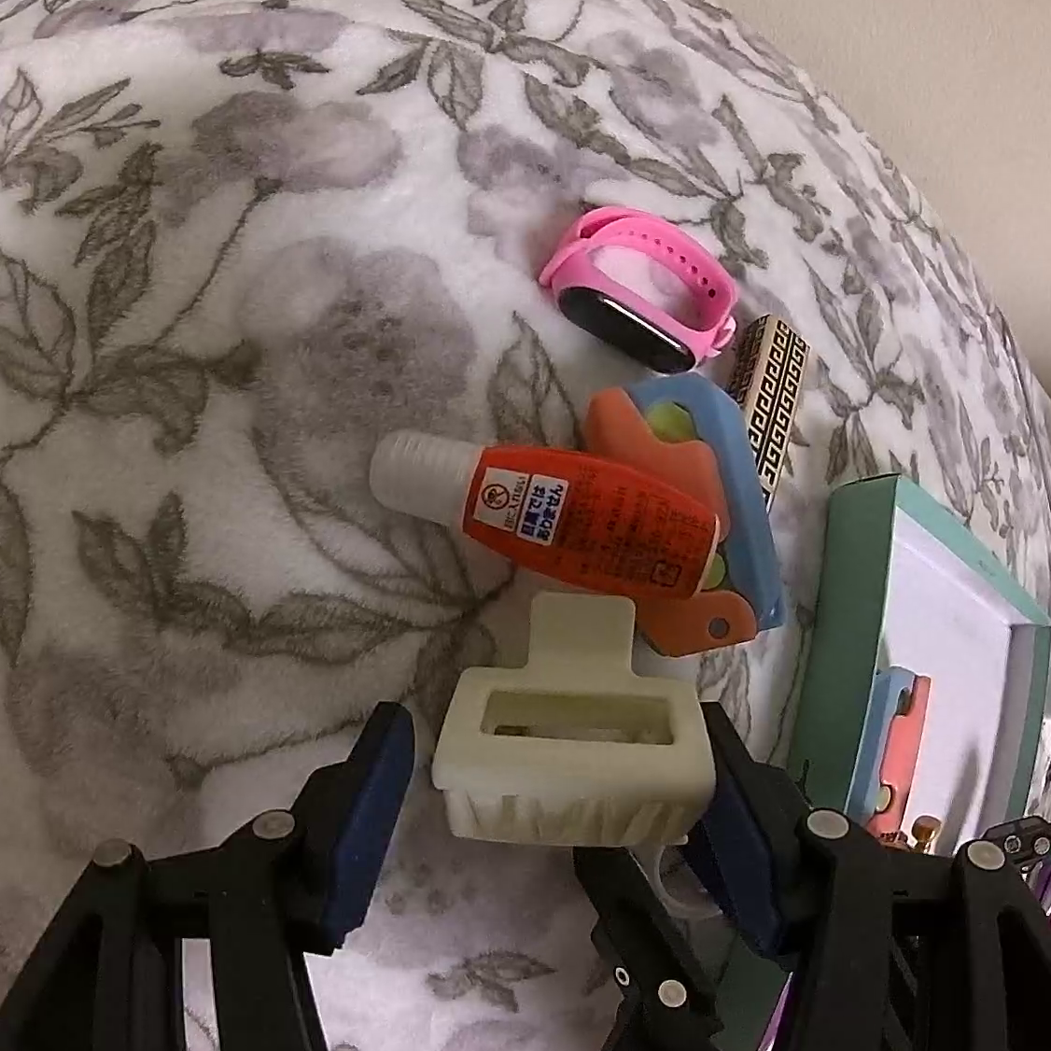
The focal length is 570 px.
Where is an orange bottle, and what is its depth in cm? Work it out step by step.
Location: (590, 522)
Edge pixels: (374, 453), (712, 561)
Size in pixels = √((712 − 374)² + (561 − 453)²) = 355 px
Real size ≈ 7.7 cm
Distance = focal length × real size ÷ size in pixels = 570 × 7.7 ÷ 355 = 12.4 cm
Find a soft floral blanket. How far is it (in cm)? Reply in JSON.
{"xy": [160, 218], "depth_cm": 10.4}
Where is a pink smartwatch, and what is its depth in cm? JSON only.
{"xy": [610, 312], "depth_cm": 14.3}
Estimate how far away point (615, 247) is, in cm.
16.2
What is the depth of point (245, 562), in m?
0.113
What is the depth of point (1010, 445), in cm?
30.1
